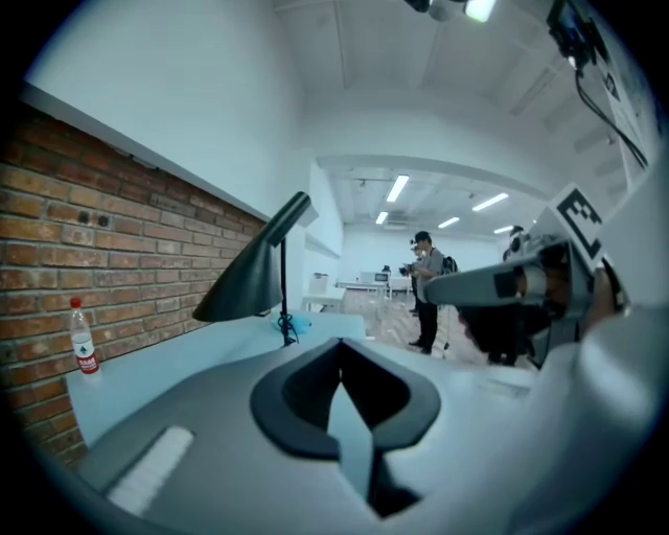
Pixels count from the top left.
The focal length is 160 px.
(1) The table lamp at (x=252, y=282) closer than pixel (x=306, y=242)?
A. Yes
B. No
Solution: A.
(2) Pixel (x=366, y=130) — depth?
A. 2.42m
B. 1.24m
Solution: B.
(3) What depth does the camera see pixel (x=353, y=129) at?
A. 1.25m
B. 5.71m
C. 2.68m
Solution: A.
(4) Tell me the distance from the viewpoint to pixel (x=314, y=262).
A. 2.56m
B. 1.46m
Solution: A.
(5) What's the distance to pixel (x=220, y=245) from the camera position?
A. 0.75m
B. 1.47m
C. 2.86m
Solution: A.
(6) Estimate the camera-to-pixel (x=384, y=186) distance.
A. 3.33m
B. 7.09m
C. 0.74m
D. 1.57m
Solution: A.
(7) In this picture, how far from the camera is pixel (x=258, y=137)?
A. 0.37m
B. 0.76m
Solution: B.
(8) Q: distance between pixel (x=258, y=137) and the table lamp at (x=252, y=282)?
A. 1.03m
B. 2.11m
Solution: A.
